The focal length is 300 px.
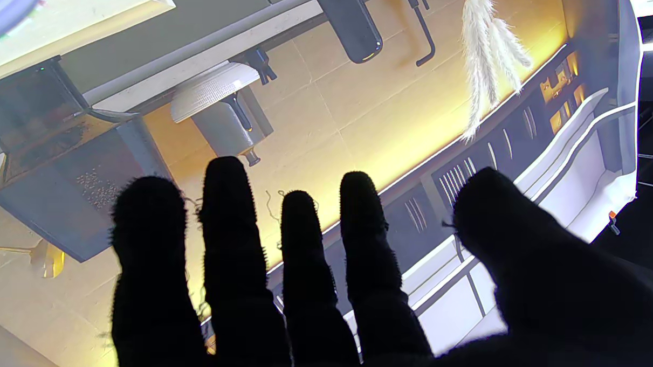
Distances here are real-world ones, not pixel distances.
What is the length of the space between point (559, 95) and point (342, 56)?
730 mm

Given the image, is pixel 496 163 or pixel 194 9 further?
pixel 496 163

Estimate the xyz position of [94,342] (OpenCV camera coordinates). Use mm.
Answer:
(-355, 244, 436)

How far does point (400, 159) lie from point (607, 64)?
0.88 metres

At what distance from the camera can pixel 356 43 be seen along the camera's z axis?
0.55m

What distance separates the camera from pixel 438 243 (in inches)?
27.60

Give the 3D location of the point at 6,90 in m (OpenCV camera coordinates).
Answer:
(-0.410, -0.120, 0.359)

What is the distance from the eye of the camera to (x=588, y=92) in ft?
3.11

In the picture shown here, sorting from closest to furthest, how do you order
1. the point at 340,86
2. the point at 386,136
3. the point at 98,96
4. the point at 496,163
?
the point at 98,96, the point at 340,86, the point at 386,136, the point at 496,163

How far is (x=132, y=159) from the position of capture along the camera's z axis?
16.62 inches

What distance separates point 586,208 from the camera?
38.38 inches

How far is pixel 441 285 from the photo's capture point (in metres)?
0.72

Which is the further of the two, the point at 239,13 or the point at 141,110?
the point at 239,13

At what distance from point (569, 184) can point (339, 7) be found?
878mm

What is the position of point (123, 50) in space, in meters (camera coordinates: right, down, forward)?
(-0.288, -0.189, 0.407)

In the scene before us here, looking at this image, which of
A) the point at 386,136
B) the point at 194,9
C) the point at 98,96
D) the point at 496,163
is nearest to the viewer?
the point at 98,96

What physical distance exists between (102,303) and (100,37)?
0.39 meters

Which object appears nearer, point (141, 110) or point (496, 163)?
point (141, 110)

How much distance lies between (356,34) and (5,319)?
69.9 cm

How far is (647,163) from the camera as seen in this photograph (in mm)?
2649

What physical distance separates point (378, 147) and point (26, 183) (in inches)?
21.92

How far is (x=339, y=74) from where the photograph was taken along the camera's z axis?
0.54 metres

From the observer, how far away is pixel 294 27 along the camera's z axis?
50.1 centimetres
